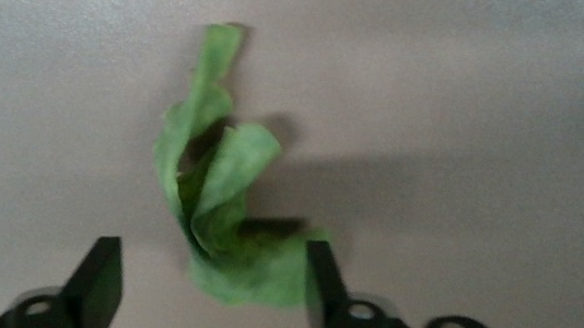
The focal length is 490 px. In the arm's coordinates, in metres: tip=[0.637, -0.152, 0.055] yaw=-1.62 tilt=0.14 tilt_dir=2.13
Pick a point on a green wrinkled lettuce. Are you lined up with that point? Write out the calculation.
Green wrinkled lettuce: pixel (221, 186)
Where the gripper would land: (230, 223)
Offset right in the picture ≈ -0.002 m
Offset up in the picture ≈ 0.019 m
Picture right, in the arm's axes = (cos(yaw), sin(yaw)) = (cos(-1.62), sin(-1.62)) = (-0.049, -0.999)
Picture up, in the arm's axes = (-sin(yaw), cos(yaw)) = (0.999, -0.049)
Move = offset right · picture right + offset up · picture up = -0.002 · (-0.049, -0.999) + 0.019 · (0.999, -0.049) = (0.019, 0.001) m
Target = tip + move = (0.637, -0.152) + (0.019, 0.001) = (0.656, -0.151) m
Distance to move = √(0.019² + 0.001²) = 0.019 m
Lined up (within 0.02 m)? 0.019 < 0.02, so yes
